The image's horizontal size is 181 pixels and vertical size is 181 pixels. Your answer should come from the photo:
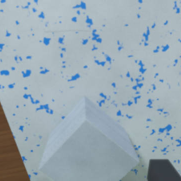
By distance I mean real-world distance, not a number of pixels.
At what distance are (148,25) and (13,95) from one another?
0.315 ft

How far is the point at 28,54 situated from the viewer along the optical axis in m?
0.116

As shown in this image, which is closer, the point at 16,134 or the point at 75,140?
the point at 75,140

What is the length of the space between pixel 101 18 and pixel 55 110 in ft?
0.215

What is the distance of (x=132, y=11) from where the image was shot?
11.2 centimetres

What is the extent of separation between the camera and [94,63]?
11.9 centimetres

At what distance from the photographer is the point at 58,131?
0.116 meters

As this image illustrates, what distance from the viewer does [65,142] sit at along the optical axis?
0.092m

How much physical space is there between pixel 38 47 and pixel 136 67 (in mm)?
63

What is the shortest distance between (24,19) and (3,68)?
0.033 metres

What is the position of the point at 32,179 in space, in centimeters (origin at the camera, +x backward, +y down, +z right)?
(-14.0, 6.7, -4.4)

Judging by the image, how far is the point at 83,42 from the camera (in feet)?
0.378

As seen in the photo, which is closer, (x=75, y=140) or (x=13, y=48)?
(x=75, y=140)

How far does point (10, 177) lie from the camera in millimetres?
139

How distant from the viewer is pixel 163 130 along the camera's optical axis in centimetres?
13.4

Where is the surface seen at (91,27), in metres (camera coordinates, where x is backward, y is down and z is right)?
(-0.113, -0.038, 0.000)
